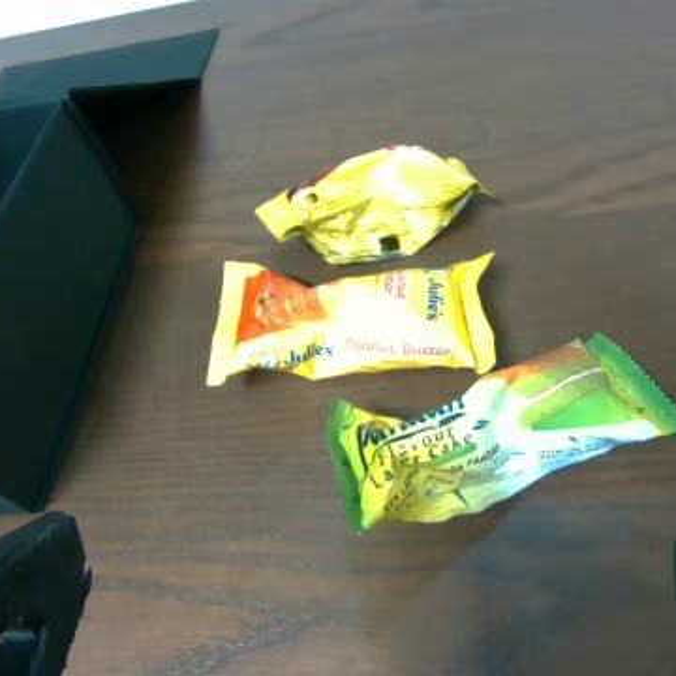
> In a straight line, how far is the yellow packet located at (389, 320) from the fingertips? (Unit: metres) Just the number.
0.163
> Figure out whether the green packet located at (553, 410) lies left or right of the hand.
right
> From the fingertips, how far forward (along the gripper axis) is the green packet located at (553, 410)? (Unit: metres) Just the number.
0.108
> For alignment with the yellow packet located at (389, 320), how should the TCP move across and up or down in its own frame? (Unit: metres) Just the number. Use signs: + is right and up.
(0.007, -0.028)
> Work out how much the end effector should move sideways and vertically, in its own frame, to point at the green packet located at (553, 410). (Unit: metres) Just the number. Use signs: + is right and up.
(0.062, -0.039)
